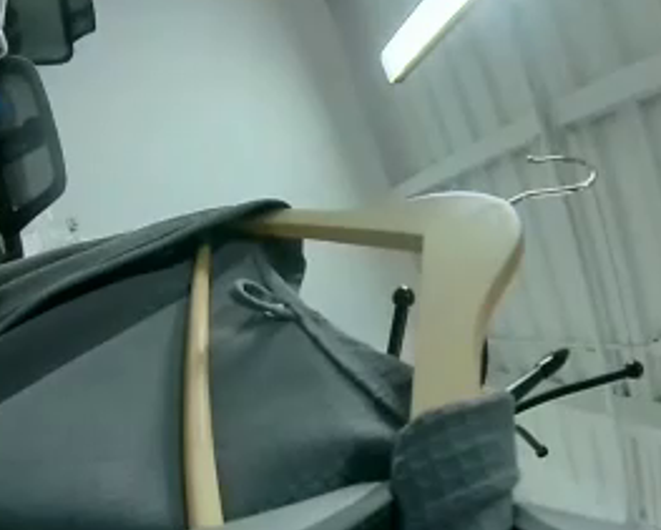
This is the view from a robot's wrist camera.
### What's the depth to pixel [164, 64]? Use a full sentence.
Pixel [164, 64] is at a depth of 2.189 metres.

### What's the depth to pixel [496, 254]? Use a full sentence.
Pixel [496, 254] is at a depth of 0.136 metres.

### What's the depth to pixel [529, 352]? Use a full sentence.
Pixel [529, 352] is at a depth of 2.103 metres.

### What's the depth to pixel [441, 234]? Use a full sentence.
Pixel [441, 234] is at a depth of 0.158 metres.

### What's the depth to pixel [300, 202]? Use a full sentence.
Pixel [300, 202] is at a depth of 2.391 metres.

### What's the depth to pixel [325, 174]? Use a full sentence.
Pixel [325, 174] is at a depth of 2.470 metres.

